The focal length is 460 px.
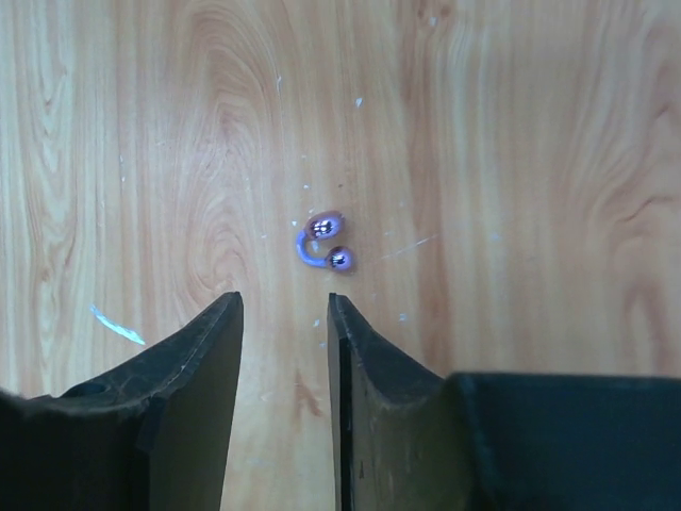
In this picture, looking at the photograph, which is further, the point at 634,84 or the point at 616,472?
the point at 634,84

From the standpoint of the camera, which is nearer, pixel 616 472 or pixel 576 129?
pixel 616 472

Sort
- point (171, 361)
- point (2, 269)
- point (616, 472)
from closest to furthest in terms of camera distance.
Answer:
point (616, 472) → point (171, 361) → point (2, 269)

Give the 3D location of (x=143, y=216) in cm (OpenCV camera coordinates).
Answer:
(-9.8, -1.9, 21.8)

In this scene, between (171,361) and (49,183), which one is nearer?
(171,361)

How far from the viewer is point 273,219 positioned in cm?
21.9

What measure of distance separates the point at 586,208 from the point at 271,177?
5.79 inches

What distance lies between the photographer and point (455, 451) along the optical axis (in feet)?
0.106

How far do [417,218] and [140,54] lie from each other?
15.9cm

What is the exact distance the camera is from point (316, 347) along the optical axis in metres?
0.219

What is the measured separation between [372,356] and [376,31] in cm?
18.0

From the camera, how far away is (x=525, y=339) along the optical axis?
220mm

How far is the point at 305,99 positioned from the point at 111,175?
10.4cm

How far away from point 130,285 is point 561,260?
0.206 meters

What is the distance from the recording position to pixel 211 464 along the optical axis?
102mm

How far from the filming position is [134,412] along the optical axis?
0.058 m

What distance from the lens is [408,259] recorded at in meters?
0.219

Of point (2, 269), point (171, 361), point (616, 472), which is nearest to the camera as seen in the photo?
point (616, 472)

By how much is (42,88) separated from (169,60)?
0.223 ft

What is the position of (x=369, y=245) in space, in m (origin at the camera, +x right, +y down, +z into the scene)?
(0.013, -0.005, 0.219)

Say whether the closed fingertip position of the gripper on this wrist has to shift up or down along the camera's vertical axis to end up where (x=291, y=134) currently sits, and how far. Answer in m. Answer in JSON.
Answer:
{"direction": "up", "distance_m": 0.075}

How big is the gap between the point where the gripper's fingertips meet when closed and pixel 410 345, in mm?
92

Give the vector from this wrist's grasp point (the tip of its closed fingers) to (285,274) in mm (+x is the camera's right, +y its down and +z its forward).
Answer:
(-7, -8, 70)

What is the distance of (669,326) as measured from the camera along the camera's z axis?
0.221 metres

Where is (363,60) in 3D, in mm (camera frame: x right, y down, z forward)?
(11, -93, 219)

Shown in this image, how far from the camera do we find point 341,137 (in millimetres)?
219

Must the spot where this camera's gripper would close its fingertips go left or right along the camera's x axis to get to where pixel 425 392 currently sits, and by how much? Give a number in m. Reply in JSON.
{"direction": "right", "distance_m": 0.033}
